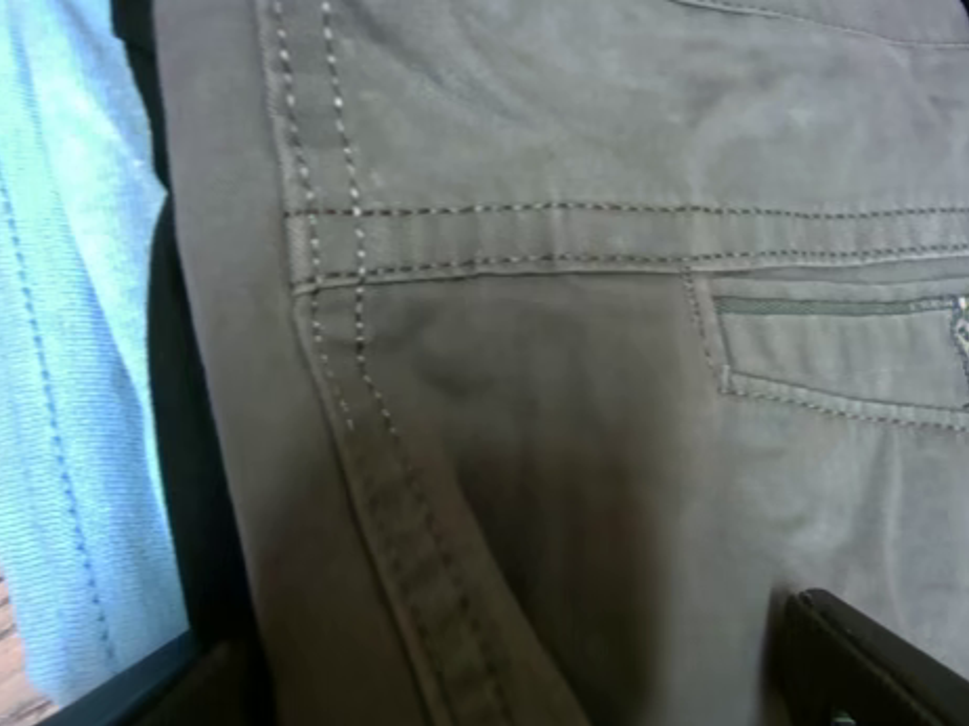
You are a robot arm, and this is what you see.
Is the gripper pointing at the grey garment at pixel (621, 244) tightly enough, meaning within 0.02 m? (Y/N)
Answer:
N
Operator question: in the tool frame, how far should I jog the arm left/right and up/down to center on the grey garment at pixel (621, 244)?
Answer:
right 0.015 m, then up 0.042 m
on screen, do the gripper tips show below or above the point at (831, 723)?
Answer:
above
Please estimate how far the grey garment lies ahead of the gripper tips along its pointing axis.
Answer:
0.048 m
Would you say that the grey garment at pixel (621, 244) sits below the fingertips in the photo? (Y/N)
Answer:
N
